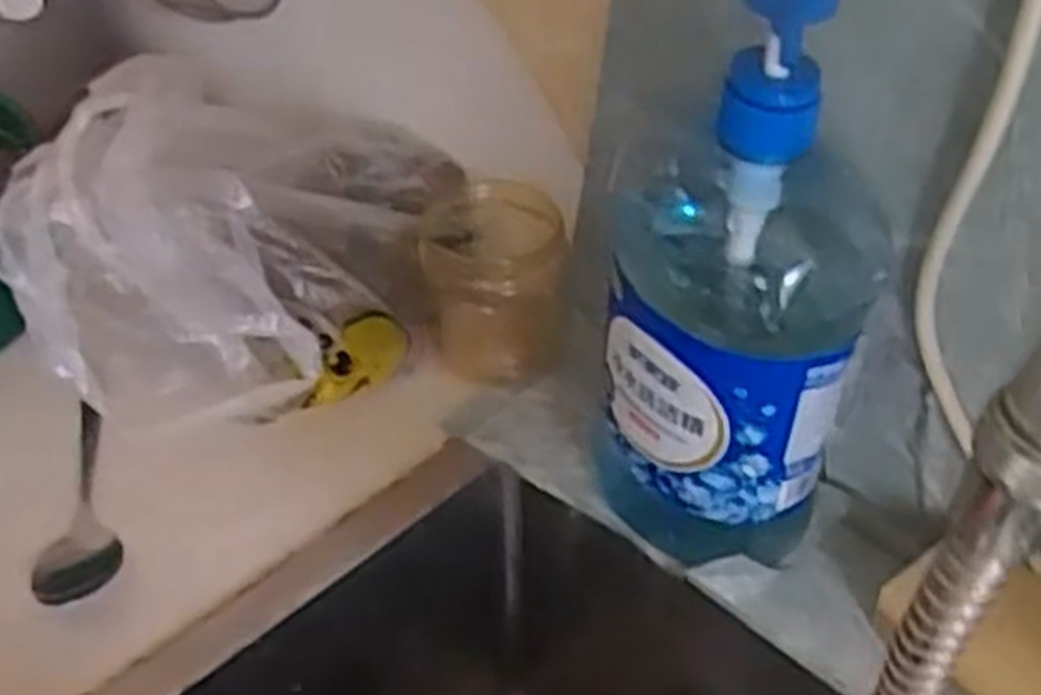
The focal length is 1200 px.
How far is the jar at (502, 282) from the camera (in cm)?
61.1
